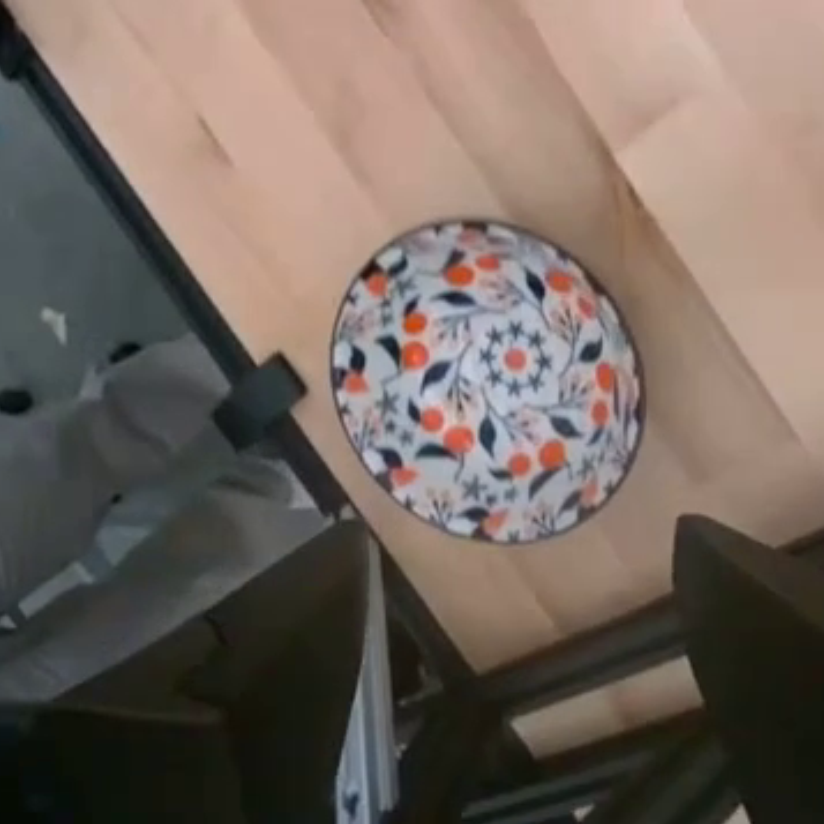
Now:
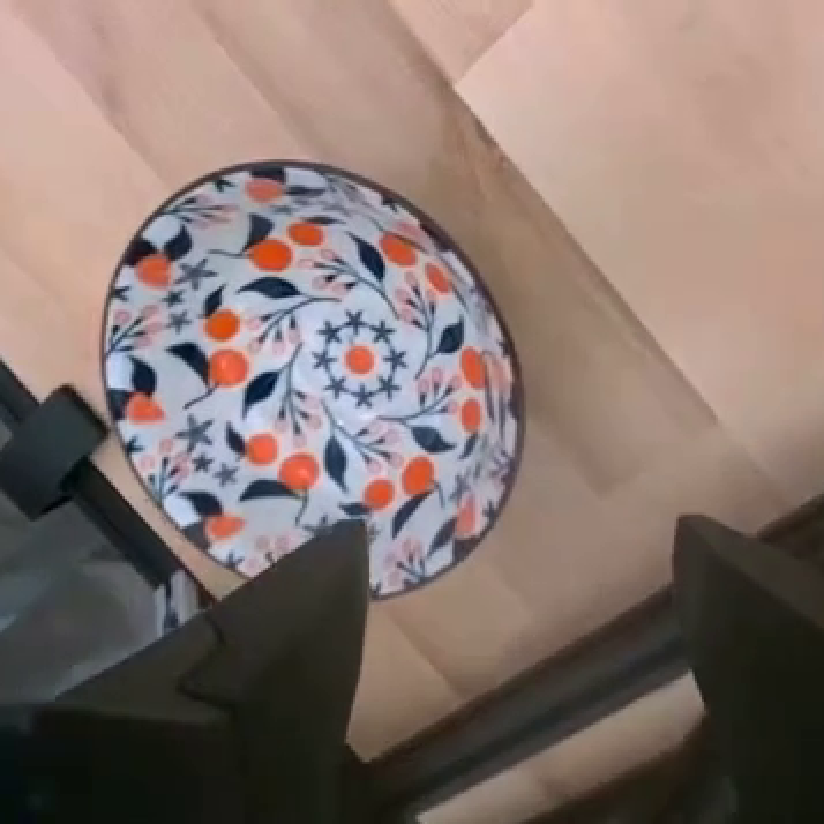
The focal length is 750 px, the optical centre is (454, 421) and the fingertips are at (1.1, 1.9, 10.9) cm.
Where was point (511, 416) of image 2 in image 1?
[634, 420]
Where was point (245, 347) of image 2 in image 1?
[429, 341]
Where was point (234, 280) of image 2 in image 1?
[428, 291]
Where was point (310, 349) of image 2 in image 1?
[477, 347]
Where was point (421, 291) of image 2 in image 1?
[571, 314]
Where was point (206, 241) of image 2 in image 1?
[416, 264]
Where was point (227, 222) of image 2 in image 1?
[434, 252]
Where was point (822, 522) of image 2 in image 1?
out of view
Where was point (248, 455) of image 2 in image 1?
[422, 424]
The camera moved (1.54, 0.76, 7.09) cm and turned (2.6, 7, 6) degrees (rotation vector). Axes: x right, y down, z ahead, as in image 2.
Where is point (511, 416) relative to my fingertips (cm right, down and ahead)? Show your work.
Match in image 1: (634, 420)
Lens distortion: small
Without the rotation = (634, 420) rotated by (-2.6, -7, -6) degrees = (540, 440)
Disparity in x = 540 - 511 = 29 px
Pixels from centre = 540 - 454 = 86 px
Depth = (focal length * move right - pixels from centre * move ahead) / disparity = (750 * 1.54 - 86 * 7.09) / 29 = (1155 - 609.74) / 29 = 545.26 / 29 = 18.8 cm
Right of the camera = (x - centre x) * depth / focal length = (511 - 454) * 18.8 / 750 = 1.4 cm
Down from the camera = (y - centre y) * depth / focal length = (416 - 421) * 18.8 / 750 = -0.1 cm
From the fingertips = (right, down, depth) - fingertips = (1.4, -0.1, 18.8) - (1.1, 1.9, 10.9) = (0.3, -2.0, 7.9) cm
Between the fingers? no
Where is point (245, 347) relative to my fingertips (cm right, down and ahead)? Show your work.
Match in image 1: (429, 341)
Lens distortion: small
Without the rotation = (429, 341) rotated by (-2.6, -7, -6) degrees = (330, 382)
Disparity in x = 330 - 245 = 85 px
Pixels from centre = 330 - 454 = -124 px
Depth = (focal length * move right - pixels from centre * move ahead) / disparity = (750 * 1.54 - (-124) * 7.09) / 85 = (1155 - (-879.16)) / 85 = 2034.16 / 85 = 23.9 cm
Right of the camera = (x - centre x) * depth / focal length = (245 - 454) * 23.9 / 750 = -6.7 cm
Down from the camera = (y - centre y) * depth / focal length = (347 - 421) * 23.9 / 750 = -2.4 cm
From the fingertips = (right, down, depth) - fingertips = (-6.7, -2.4, 23.9) - (1.1, 1.9, 10.9) = (-7.8, -4.3, 13.0) cm
Between the fingers? no
